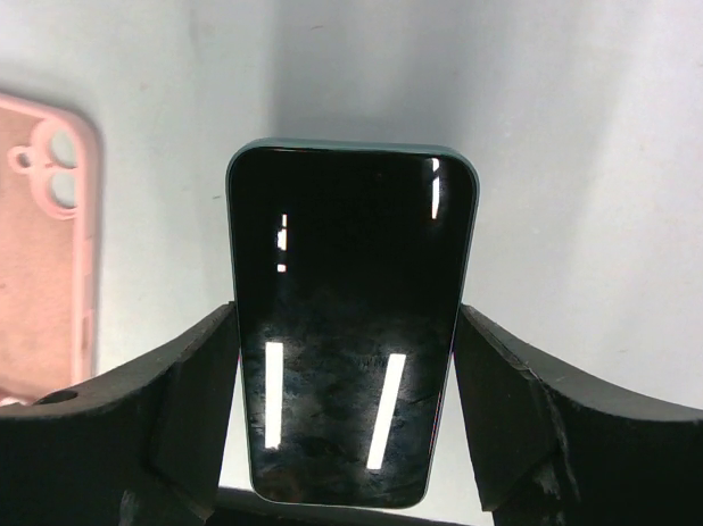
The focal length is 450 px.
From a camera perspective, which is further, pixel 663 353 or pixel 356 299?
pixel 663 353

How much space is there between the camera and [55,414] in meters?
0.062

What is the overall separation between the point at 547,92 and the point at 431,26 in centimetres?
4.7

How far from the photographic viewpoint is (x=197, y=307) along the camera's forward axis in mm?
202

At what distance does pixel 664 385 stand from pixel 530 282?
0.262 feet

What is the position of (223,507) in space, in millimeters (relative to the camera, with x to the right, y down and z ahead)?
(-73, 139, 250)

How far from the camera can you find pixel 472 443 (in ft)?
0.409

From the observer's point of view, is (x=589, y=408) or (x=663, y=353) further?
(x=663, y=353)

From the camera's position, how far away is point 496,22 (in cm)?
15.1

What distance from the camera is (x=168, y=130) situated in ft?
0.573

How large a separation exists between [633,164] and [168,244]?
0.188 m

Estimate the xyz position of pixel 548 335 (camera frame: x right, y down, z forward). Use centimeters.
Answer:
(8.5, 3.1, 19.0)

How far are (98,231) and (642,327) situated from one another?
0.236 metres

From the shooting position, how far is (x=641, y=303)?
0.181m

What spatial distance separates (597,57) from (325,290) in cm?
12.3

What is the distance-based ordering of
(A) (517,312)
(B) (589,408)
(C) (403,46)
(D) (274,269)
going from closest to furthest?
(B) (589,408), (D) (274,269), (C) (403,46), (A) (517,312)

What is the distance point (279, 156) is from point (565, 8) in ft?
0.362

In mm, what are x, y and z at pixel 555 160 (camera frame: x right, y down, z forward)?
(76, -38, 165)

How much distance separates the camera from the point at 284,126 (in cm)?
17.0

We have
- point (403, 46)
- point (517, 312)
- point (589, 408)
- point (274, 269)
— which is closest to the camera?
point (589, 408)

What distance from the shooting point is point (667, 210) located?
0.548 ft

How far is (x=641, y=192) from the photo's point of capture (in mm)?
166

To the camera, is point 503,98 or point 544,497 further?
point 503,98
